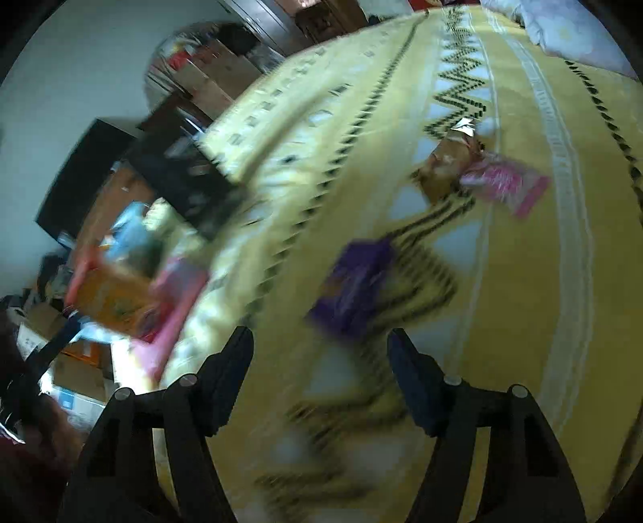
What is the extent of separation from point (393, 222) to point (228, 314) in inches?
7.33

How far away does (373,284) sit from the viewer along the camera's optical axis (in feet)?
0.56

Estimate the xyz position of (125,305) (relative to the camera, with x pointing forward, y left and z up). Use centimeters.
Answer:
(24.8, 25.9, -4.8)

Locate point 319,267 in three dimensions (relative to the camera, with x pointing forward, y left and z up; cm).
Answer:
(20.9, 0.1, 0.1)

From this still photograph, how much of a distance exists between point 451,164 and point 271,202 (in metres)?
0.21

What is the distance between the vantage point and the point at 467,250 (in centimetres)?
14.2

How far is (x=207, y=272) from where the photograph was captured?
0.31m

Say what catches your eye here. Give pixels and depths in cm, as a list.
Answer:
- pink packet [506, 185]: 14.2 cm
- black box [185, 181]: 29.2 cm
- purple snack packet [354, 282]: 17.4 cm

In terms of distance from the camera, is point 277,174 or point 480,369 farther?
point 277,174

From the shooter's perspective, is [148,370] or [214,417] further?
[148,370]

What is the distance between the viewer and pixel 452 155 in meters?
0.18

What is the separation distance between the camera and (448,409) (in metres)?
0.06

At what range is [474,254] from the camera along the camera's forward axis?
0.455 ft

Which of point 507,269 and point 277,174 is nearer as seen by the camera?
point 507,269

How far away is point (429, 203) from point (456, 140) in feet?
0.28

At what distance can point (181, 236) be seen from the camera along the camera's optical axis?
0.42 m

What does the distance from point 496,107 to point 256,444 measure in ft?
1.30

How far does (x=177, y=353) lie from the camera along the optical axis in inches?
10.64
